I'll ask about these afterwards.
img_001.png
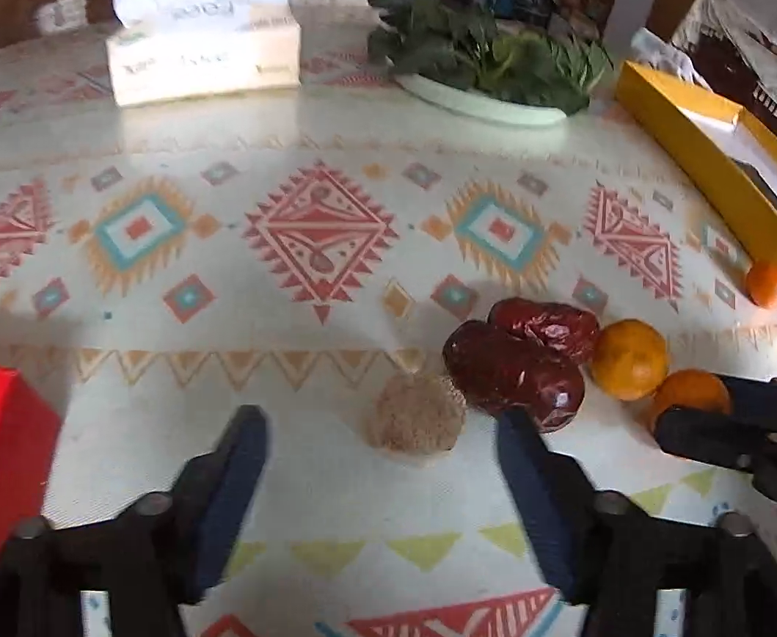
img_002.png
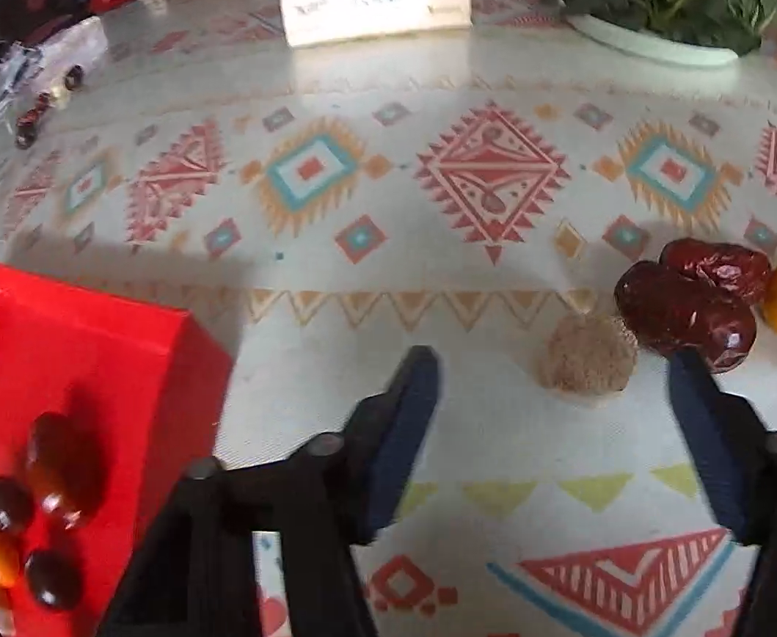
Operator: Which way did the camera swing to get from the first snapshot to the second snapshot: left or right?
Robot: left
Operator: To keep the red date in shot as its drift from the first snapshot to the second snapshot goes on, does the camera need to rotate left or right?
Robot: right
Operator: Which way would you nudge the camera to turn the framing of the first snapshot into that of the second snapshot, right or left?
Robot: left
